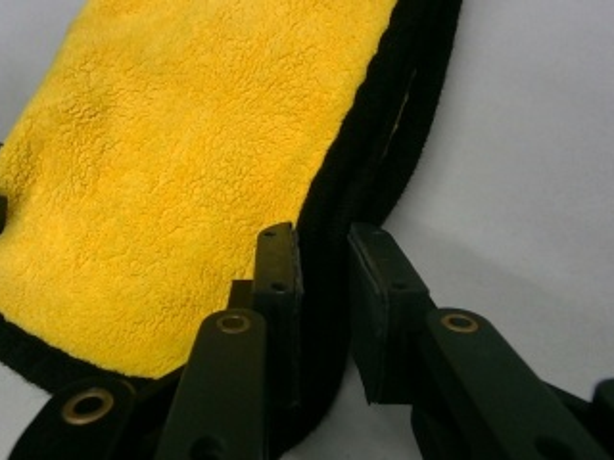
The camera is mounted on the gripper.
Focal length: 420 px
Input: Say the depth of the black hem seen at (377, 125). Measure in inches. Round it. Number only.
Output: 5
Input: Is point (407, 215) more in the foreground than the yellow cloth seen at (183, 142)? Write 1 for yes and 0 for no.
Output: 1
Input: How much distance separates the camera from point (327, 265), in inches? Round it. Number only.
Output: 4
